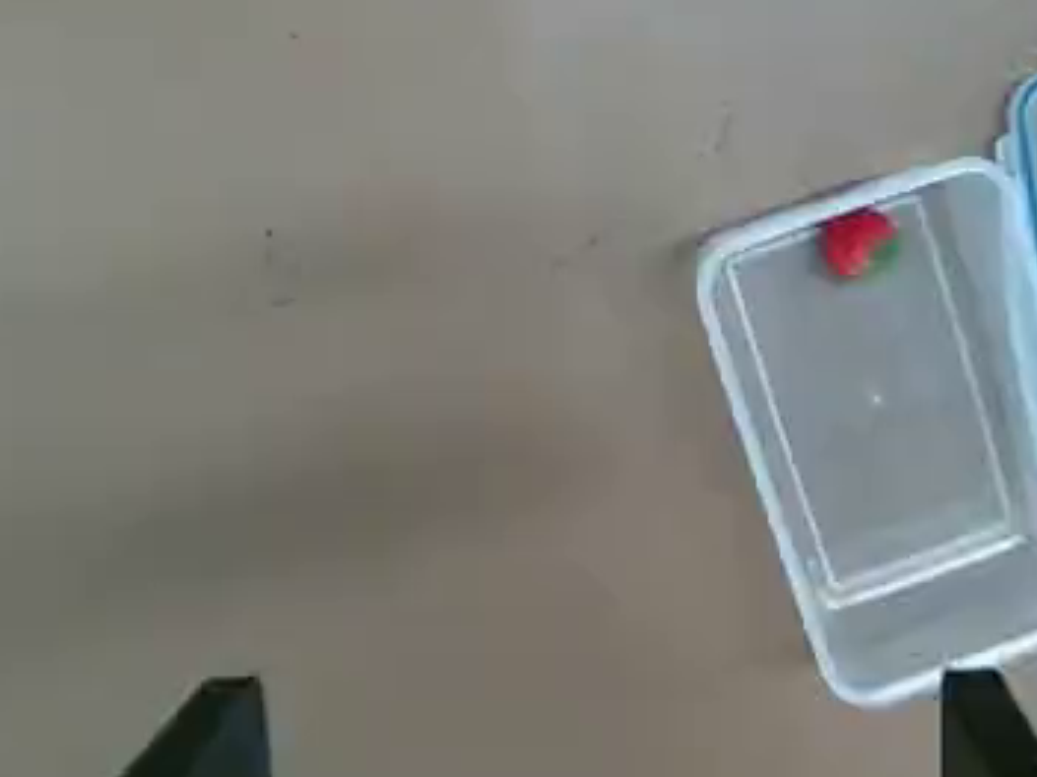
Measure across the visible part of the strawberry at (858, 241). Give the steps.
Actual span ≈ 3.1 cm
Opposite edges: (823, 259), (892, 225)
Span in the image = √((892 - 823)² + (259 - 225)²) = 77 px
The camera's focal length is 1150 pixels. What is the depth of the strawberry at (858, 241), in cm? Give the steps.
Distance = focal length × actual span / span in the image = 1150 × 3.1 / 77 = 46.3 cm
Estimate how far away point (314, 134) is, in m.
0.47
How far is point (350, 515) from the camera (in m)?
0.49
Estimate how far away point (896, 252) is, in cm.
49.5
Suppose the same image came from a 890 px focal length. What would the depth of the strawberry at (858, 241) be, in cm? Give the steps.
Distance = focal length × actual span / span in the image = 890 × 3.1 / 77 = 35.8 cm
